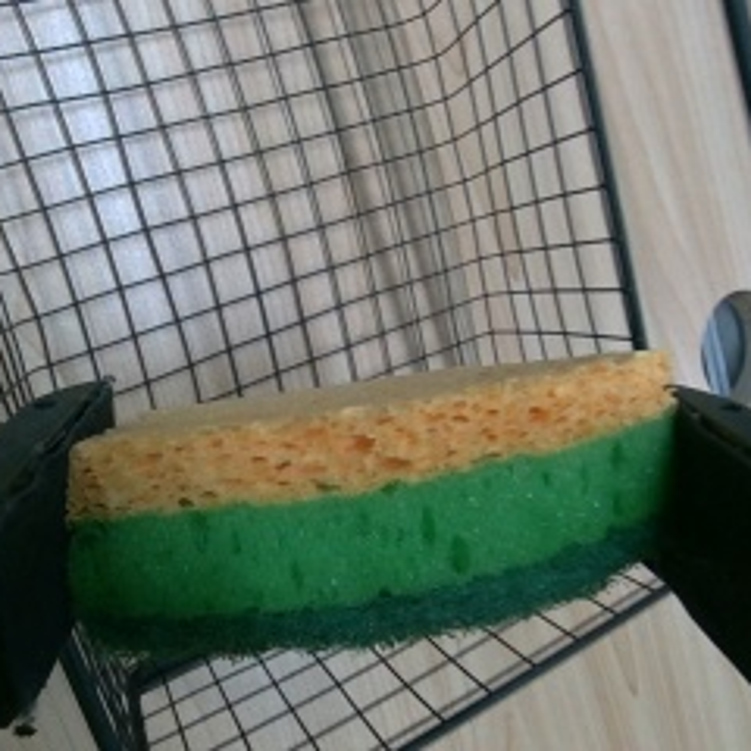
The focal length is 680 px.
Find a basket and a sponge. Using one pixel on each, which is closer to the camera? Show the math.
Basket: pixel (214, 198), depth: about 19.7 cm
Sponge: pixel (336, 483), depth: about 6.7 cm
Depths: 6.7 < 19.7
Closer: sponge
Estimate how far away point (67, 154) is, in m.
0.18
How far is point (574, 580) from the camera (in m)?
0.07
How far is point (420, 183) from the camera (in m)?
0.22
